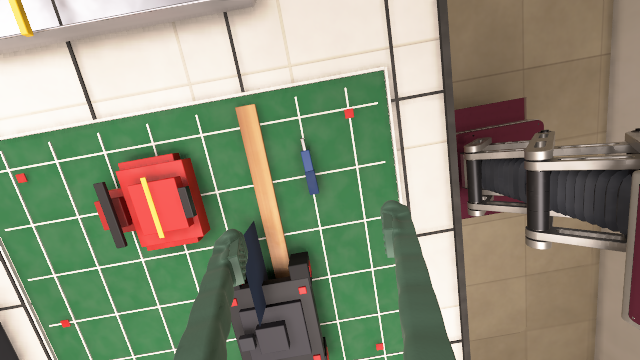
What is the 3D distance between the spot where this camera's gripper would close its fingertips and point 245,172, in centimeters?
35.8

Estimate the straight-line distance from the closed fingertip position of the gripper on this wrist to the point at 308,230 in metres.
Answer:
0.354

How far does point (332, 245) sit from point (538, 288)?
170.3 centimetres

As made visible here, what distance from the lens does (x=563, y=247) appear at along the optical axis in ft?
4.608

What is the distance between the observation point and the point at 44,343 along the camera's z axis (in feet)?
1.798

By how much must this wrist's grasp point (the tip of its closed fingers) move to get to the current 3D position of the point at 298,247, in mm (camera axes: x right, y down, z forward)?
(-43, 115, 355)

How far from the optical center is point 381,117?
18.74 inches

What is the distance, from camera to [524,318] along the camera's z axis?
1491 mm

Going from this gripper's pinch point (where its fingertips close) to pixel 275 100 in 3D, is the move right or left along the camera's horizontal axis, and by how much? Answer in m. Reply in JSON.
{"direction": "left", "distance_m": 0.084}

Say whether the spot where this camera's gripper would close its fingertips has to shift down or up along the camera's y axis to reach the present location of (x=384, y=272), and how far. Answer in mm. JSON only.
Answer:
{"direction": "down", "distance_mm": 178}

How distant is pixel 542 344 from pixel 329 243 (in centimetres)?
198.6

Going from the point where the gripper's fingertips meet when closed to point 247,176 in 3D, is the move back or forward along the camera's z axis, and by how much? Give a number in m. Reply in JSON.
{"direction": "forward", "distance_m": 0.322}

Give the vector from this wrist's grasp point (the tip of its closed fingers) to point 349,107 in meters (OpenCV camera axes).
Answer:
(0.064, -0.181, 0.299)

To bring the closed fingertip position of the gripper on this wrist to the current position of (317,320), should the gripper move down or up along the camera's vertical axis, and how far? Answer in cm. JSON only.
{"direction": "down", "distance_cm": 26.5}

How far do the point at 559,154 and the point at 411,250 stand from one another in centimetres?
85.2

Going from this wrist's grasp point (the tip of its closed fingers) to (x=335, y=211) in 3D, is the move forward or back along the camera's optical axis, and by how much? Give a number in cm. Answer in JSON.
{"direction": "forward", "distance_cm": 34.1}

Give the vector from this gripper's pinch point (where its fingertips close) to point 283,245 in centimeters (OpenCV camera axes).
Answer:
(-7.5, 10.7, 34.3)

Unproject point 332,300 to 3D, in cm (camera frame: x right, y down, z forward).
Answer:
(2.9, 28.4, 55.1)

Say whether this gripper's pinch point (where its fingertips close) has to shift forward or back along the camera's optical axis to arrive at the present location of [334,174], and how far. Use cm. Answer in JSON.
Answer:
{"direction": "forward", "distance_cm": 32.6}

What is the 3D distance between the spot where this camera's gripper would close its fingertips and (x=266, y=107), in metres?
0.362
